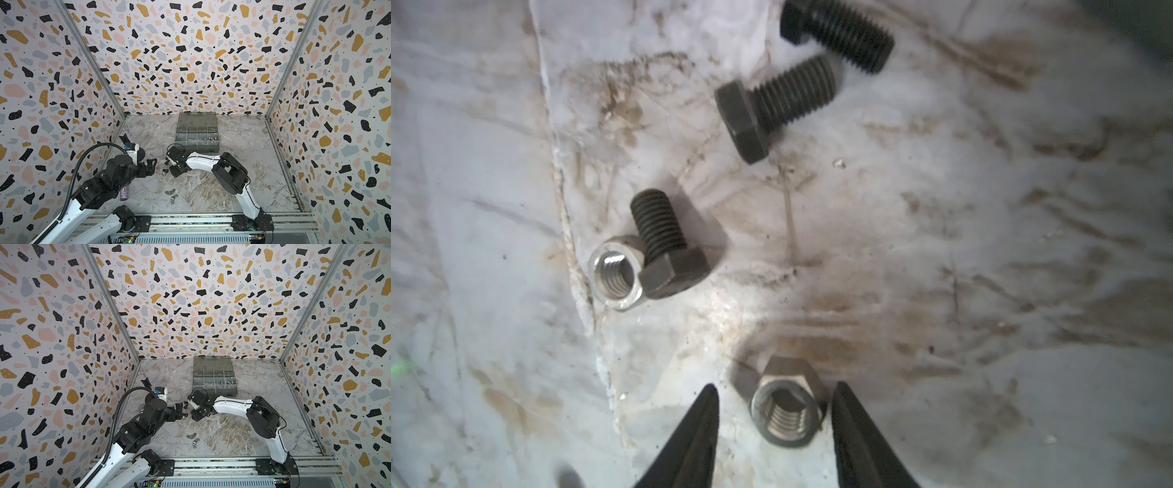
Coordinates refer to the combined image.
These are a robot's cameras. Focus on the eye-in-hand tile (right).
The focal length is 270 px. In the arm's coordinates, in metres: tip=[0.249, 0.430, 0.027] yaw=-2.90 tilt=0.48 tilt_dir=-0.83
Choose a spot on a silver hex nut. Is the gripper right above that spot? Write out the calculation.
Silver hex nut: pixel (617, 273)
Going straight down, the gripper lands at: (777, 398)
Offset right in the image ≈ -0.067 m
Offset up in the image ≈ 0.039 m
Image right, in the arm's axes = (cos(yaw), sin(yaw)) = (cos(-2.90), sin(-2.90)) = (-0.971, -0.239)
Image up, in the arm's axes = (-sin(yaw), cos(yaw)) = (0.239, -0.971)
Move = offset right × image right + offset up × image up = -0.067 × (-0.971, -0.239) + 0.039 × (0.239, -0.971) = (0.074, -0.022) m
New position = tip + move = (0.249, 0.430) + (0.074, -0.022) = (0.323, 0.408) m
Length of the move = √(0.074² + (-0.022)²) = 0.077 m
Lined up (within 0.02 m)? 0.077 ≥ 0.02, so no
